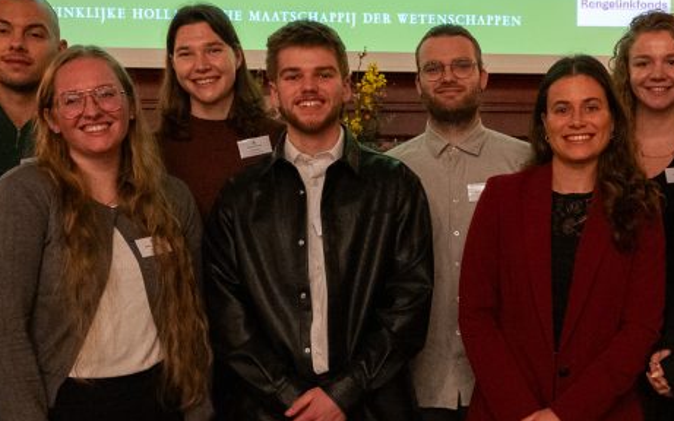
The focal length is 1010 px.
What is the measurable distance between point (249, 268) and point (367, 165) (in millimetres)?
374

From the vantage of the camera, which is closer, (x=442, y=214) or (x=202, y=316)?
(x=202, y=316)

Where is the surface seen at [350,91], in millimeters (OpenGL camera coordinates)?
(38, 302, -2613)

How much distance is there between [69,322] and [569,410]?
1.07 meters

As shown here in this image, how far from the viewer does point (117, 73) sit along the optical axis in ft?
7.52

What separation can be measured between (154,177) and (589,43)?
2.04m

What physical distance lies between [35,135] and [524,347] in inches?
46.4

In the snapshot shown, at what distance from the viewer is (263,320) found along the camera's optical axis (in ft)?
7.84

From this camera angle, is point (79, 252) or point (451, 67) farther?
point (451, 67)

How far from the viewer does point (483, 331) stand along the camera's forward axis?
7.53ft

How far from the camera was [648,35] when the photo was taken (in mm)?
2497

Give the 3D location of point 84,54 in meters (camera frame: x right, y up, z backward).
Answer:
(-0.53, 0.33, -2.28)

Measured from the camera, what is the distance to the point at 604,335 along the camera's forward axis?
222cm

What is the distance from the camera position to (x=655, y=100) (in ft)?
8.21

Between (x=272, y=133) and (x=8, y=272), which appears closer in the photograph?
(x=8, y=272)

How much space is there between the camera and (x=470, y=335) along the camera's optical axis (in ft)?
7.59

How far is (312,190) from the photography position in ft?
7.95

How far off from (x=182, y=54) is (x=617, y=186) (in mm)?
1224

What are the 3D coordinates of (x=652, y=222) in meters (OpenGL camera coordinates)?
(0.72, -0.03, -2.24)

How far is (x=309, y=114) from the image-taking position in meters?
2.39

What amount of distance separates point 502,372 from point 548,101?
0.64m
